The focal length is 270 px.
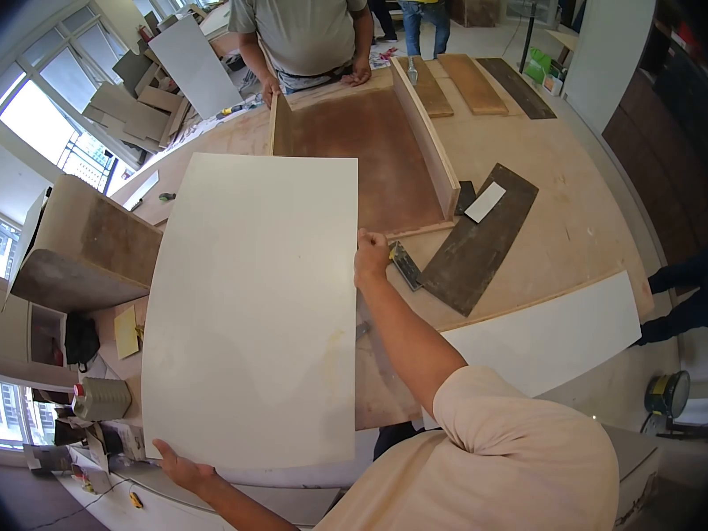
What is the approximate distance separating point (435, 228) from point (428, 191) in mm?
116

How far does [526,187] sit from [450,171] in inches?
12.01

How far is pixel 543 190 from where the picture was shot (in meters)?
0.633

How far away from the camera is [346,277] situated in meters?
0.528

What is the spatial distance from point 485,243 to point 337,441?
555 mm

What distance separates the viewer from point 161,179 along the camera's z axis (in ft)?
3.240

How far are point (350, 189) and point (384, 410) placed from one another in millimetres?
492

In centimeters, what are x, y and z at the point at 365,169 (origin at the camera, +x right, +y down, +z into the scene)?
(3.4, -27.5, 74.7)

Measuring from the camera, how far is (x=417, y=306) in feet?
1.985

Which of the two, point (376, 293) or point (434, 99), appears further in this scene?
point (434, 99)

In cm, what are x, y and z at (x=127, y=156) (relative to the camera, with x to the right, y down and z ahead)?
(-277.3, -134.7, 226.8)

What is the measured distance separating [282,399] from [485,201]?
2.165 feet

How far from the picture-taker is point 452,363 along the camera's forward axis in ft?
1.193

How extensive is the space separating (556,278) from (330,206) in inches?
23.59

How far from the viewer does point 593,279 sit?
0.542 meters

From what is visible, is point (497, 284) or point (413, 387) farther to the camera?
point (497, 284)

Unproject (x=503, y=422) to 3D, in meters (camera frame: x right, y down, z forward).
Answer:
(0.153, 0.159, 0.213)

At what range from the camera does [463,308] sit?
58.5 centimetres

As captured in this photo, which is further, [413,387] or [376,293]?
[376,293]

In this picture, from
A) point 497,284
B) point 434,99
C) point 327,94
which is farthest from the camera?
point 327,94

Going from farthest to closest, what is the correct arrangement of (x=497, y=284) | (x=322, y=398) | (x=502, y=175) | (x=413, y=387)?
(x=502, y=175)
(x=497, y=284)
(x=322, y=398)
(x=413, y=387)

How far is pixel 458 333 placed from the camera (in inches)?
22.22

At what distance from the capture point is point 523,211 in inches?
24.74
